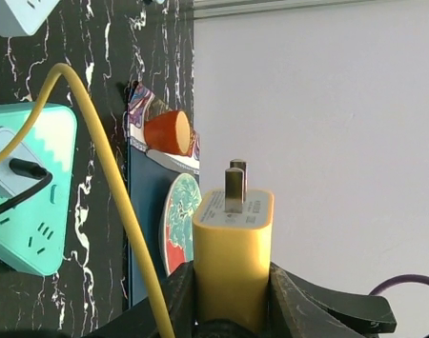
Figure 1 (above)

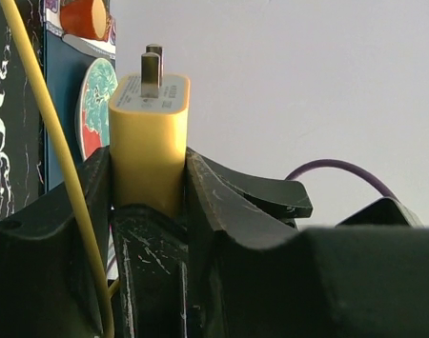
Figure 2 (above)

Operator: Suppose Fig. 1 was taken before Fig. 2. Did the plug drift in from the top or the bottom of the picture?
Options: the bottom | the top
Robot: the bottom
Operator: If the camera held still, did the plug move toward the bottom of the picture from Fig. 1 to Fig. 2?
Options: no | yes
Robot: no
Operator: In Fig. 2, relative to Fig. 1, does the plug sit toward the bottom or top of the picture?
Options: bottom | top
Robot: top
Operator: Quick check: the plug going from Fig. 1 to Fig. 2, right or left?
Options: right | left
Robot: left
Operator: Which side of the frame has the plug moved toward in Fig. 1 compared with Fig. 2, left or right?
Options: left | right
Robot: right
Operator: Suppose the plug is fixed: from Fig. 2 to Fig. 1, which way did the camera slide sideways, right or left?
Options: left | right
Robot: left
